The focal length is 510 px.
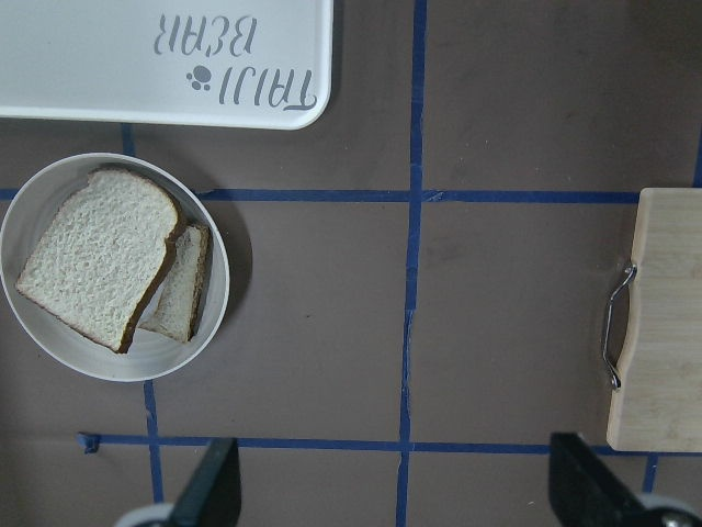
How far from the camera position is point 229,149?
0.432 meters

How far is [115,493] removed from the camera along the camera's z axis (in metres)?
0.513

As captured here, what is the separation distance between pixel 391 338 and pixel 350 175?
152mm

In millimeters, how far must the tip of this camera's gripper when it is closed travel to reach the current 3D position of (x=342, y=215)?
299

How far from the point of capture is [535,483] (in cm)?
49.4

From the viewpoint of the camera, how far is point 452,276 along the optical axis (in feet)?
1.474

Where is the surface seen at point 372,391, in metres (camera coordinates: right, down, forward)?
(0.014, 0.124, 0.477)

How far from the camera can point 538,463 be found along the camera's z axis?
0.489m

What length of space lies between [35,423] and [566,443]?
0.532 metres

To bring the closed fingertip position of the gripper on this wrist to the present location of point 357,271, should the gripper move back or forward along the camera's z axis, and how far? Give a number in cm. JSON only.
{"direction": "forward", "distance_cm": 29.2}

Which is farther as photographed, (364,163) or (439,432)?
(439,432)

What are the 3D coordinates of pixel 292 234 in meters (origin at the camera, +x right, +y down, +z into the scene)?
(-0.057, -0.023, 0.446)

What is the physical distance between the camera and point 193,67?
415 millimetres

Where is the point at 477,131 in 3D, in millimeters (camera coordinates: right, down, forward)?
(100, -107, 421)

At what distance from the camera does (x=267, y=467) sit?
1.640 ft

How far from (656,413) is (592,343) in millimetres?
85

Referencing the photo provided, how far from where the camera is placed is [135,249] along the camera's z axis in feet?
1.359

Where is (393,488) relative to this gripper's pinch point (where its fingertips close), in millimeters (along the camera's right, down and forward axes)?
(24, 165, 340)

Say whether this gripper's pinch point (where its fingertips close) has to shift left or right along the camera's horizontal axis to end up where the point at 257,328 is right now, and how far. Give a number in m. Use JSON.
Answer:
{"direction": "left", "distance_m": 0.103}

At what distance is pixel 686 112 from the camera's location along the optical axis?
0.412m

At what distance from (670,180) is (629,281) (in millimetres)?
91

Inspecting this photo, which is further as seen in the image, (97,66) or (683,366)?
(683,366)

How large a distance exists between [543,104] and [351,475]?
0.383m

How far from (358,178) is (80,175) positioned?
233 millimetres
